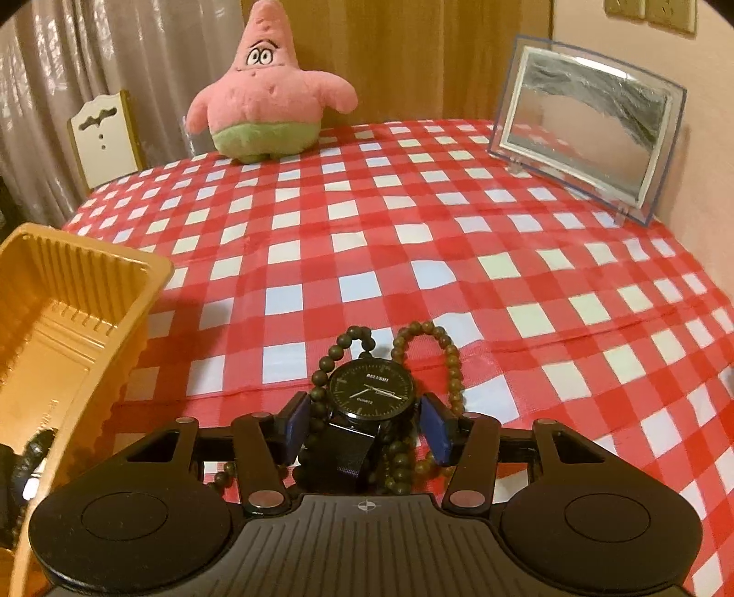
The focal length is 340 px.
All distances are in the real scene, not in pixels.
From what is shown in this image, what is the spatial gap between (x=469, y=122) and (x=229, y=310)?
0.490 metres

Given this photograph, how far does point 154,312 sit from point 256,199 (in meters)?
0.174

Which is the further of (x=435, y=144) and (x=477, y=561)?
(x=435, y=144)

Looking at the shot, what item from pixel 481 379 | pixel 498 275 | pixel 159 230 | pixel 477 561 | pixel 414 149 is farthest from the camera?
pixel 414 149

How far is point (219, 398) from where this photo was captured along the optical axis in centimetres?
19.2

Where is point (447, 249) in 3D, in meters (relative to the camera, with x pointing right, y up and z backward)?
(0.065, 0.054, -0.268)

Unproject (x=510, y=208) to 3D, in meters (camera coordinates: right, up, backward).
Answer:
(0.143, 0.107, -0.307)

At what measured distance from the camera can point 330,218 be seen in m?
0.312

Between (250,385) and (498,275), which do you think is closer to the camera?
(250,385)

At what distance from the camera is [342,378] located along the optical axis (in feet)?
0.486

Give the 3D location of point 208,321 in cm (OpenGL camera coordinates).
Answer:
(-11.7, -0.3, -23.6)

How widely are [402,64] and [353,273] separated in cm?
41.0

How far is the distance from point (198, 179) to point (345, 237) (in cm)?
28.8

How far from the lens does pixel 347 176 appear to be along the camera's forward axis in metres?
0.373

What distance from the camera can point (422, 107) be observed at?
49.3 cm

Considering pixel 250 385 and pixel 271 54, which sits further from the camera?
pixel 271 54

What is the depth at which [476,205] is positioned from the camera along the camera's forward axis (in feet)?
1.023

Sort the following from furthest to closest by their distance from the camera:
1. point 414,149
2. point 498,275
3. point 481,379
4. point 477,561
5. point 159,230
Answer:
point 414,149, point 159,230, point 498,275, point 481,379, point 477,561

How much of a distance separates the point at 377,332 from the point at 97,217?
18.92 inches

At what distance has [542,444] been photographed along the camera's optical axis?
0.238 ft

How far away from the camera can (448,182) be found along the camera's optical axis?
13.74 inches

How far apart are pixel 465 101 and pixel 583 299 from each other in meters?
0.443

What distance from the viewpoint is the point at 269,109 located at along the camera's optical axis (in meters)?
0.356
